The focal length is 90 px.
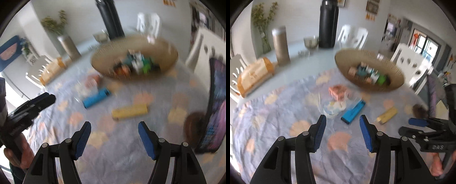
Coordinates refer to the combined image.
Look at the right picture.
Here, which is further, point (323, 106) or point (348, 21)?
point (348, 21)

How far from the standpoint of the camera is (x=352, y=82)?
0.238 meters

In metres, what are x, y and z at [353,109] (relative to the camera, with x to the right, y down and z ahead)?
(0.029, 0.036, 0.215)

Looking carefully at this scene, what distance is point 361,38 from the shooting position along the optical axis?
0.629 metres

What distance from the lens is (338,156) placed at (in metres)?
0.145

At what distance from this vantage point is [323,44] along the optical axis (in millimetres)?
498

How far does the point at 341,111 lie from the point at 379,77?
195 millimetres

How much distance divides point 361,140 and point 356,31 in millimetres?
834

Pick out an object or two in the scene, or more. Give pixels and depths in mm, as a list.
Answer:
- round tin (333,109): 205 mm
- metal cup (311,42): 445 mm
- blue box (353,110): 212 mm
- golden bowl (392,70): 319 mm
- black thermos (328,24): 389 mm
- tan flask (280,45): 272 mm

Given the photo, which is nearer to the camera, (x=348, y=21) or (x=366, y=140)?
(x=366, y=140)

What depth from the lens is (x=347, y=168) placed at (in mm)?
128

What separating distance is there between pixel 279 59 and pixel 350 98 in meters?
0.375

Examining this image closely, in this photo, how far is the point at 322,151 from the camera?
0.147m

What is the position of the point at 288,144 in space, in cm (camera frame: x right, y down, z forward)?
(-5.1, 4.8, 6.2)

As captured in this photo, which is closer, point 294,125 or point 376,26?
point 294,125

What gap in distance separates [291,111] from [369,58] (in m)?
0.380

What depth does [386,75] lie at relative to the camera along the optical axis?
28.7 centimetres

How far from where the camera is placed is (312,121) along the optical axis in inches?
7.53
